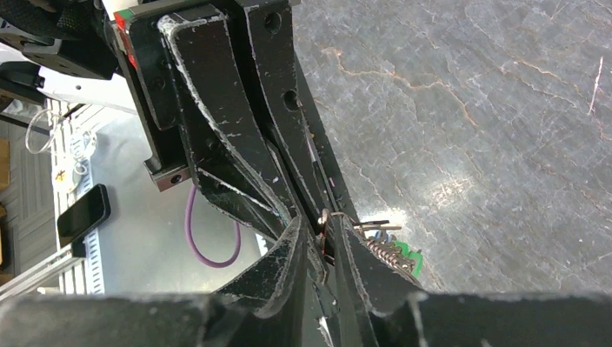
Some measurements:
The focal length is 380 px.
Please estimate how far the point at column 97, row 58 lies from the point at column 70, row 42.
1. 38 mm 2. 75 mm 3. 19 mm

3

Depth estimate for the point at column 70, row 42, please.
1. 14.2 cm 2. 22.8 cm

2

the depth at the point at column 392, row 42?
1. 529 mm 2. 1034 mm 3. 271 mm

1

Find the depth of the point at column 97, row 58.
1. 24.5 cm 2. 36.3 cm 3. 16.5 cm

1

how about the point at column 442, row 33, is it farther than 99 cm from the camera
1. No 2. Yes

1

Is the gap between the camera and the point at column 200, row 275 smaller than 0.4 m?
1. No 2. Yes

1

